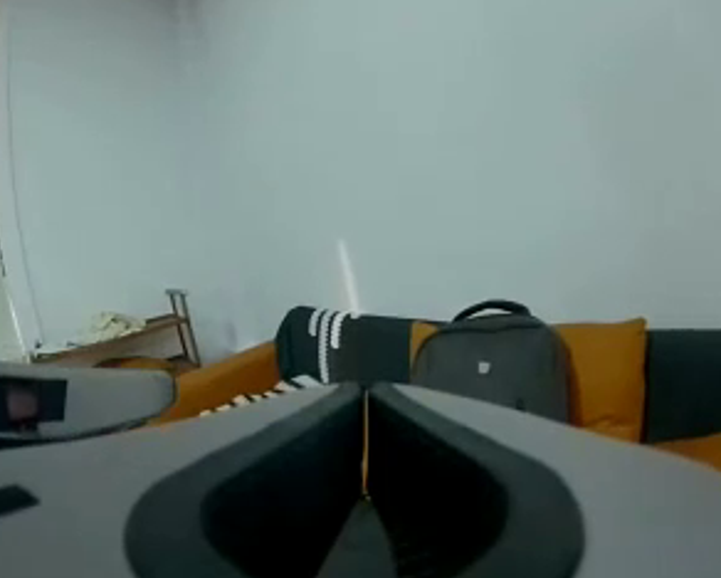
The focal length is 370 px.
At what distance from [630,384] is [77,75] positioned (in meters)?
2.412

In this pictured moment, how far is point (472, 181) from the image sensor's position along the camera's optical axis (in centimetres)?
86.0

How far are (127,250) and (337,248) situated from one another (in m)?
1.183

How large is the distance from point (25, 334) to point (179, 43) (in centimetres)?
174.7

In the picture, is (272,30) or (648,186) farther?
(272,30)

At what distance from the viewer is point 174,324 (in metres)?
1.692

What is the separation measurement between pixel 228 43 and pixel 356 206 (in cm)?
106.6

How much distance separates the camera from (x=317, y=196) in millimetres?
1259

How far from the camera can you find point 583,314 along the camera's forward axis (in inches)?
30.45

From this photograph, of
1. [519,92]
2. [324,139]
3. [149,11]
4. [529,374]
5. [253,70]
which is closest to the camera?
[529,374]

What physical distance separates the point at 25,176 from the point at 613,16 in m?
2.260

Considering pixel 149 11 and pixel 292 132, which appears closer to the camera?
pixel 292 132

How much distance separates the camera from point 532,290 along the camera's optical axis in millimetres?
843

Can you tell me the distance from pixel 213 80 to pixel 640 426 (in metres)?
2.019

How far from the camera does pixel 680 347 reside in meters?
0.606

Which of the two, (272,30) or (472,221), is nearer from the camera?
(472,221)

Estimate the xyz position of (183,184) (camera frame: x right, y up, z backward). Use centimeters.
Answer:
(-96.5, 53.5, -185.1)

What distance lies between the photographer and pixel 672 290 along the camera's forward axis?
62.4 centimetres

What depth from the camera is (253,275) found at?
171.7cm

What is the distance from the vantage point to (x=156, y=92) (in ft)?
5.493

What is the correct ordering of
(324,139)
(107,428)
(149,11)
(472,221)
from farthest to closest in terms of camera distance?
(149,11) > (324,139) > (472,221) > (107,428)

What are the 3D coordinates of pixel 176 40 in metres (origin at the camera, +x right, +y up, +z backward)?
(-1.087, 1.370, -1.690)

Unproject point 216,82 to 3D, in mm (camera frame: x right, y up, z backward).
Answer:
(-715, 966, -1541)
